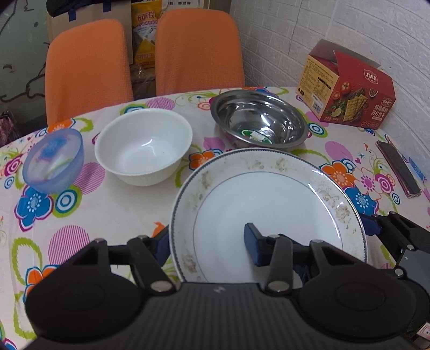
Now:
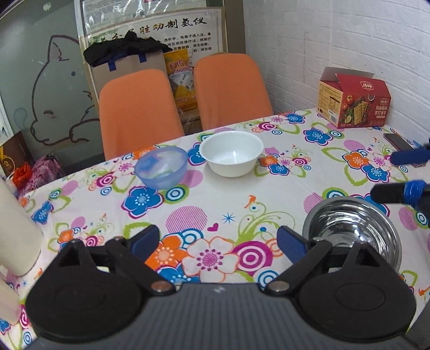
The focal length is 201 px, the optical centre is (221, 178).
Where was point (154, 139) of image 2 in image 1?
[99, 103]
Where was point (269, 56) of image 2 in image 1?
[254, 20]
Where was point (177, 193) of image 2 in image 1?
[68, 200]
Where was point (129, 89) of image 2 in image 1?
[79, 42]
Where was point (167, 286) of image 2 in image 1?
on the gripper
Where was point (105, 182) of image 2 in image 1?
[12, 168]
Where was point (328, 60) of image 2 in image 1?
[323, 35]
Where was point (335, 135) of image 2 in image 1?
[315, 130]
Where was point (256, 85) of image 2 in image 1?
[230, 48]
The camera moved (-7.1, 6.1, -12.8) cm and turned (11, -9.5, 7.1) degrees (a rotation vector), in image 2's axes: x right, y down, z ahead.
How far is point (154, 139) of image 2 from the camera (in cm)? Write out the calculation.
In image 1: (99, 103)
Lens distortion: too large to triangulate
Estimated depth ≈ 80.6 cm
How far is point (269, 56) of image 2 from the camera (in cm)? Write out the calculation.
In image 1: (254, 20)
Lens distortion: too large to triangulate
Estimated depth ≈ 96.6 cm
